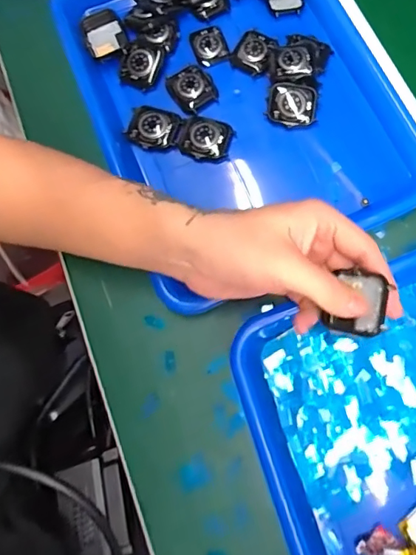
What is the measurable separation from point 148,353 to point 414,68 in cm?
89.1

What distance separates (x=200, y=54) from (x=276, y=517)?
0.38 m

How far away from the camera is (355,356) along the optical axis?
0.37 m

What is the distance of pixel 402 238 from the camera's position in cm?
38.8

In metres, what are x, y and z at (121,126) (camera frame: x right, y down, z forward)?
(-0.073, -0.139, 0.415)

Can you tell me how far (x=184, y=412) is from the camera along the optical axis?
397mm

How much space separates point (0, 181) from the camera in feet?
1.14

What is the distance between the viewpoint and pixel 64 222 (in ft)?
1.11

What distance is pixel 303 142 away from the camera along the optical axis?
40.2 cm

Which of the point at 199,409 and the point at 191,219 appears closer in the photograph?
the point at 191,219

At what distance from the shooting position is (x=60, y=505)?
45.2 cm

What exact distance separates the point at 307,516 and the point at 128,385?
158mm

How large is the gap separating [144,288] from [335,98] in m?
0.24

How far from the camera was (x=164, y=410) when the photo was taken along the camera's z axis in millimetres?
399

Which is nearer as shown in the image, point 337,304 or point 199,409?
point 337,304

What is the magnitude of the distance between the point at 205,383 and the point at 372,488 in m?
0.14

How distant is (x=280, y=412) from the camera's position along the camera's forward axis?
1.242 ft

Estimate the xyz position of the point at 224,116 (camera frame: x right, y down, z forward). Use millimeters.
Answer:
(17, -151, 411)

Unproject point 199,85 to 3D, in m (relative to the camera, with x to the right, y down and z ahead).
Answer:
(-0.006, -0.176, 0.402)

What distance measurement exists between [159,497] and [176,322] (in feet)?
0.38
